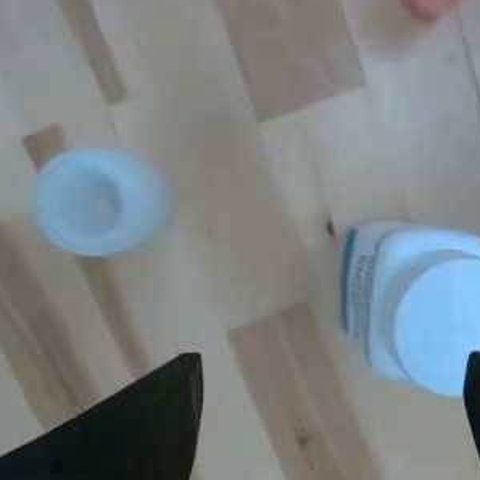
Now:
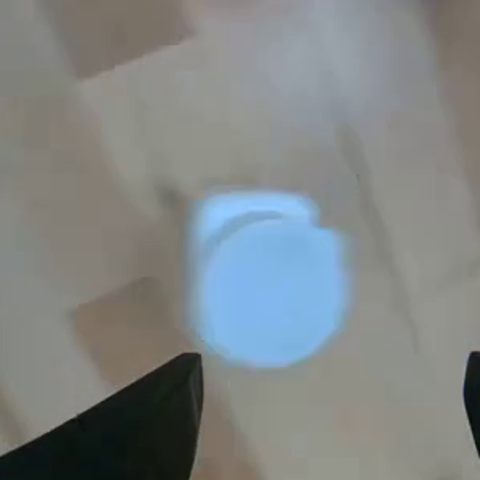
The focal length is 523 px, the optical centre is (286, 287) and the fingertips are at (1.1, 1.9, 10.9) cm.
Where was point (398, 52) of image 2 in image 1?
out of view
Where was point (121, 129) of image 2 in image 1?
[292, 167]
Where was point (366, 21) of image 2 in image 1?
out of view
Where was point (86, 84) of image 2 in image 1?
[264, 126]
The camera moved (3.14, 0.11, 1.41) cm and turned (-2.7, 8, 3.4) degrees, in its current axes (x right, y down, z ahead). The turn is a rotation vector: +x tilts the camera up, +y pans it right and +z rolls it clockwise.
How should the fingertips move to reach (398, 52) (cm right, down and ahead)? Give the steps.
Match in image 1: out of view, so can't triangulate
Depth ~ 21.2 cm
Right of the camera = (x - centre x) * depth / focal length = (398 - 286) * 21.2 / 523 = 4.5 cm
Down from the camera = (y - centre y) * depth / focal length = (52 - 287) * 21.2 / 523 = -9.5 cm
Offset = (right, down, depth) - fingertips = (4.5, -9.5, 21.2) - (1.1, 1.9, 10.9) = (3.4, -11.4, 10.3) cm
Would closing now pinch that exact spot? no
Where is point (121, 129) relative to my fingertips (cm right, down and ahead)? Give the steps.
Match in image 1: (292, 167)
Lens distortion: small
With the camera's turn undone = (292, 167) rotated by (2.7, -8, -3.4) degrees = (210, 142)
Parallax in x = 210 - 121 = 89 px
Pixels from centre = 210 - 286 = -76 px
Depth = (focal length * move right - pixels from centre * move ahead) / parallax = (523 * 3.14 - (-76) * 1.41) / 89 = (1642.22 - (-107.16)) / 89 = 1749.38 / 89 = 19.7 cm
Right of the camera = (x - centre x) * depth / focal length = (121 - 286) * 19.7 / 523 = -6.2 cm
Down from the camera = (y - centre y) * depth / focal length = (129 - 287) * 19.7 / 523 = -6.0 cm
Offset = (right, down, depth) - fingertips = (-6.2, -6.0, 19.7) - (1.1, 1.9, 10.9) = (-7.3, -7.9, 8.8) cm
Would closing now pinch that exact spot? no
